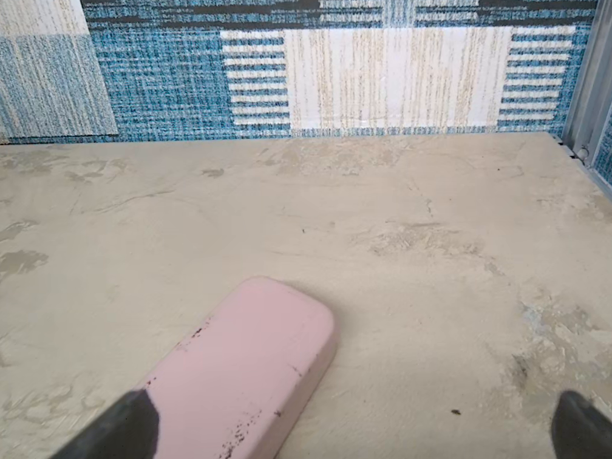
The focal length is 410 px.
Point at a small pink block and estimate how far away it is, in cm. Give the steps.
Location: (231, 387)
Edges: (145, 382), (273, 458)
Size in pixels = sqrt((273 - 145)**2 + (458 - 382)**2) = 149 px
Physical size ~ 7.2 cm
Distance from the camera = focal length * physical size / size in pixels = 410 * 7.2 / 149 = 19.8 cm
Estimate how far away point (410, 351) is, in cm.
25.0
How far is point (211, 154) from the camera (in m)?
0.44
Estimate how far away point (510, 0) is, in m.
0.44
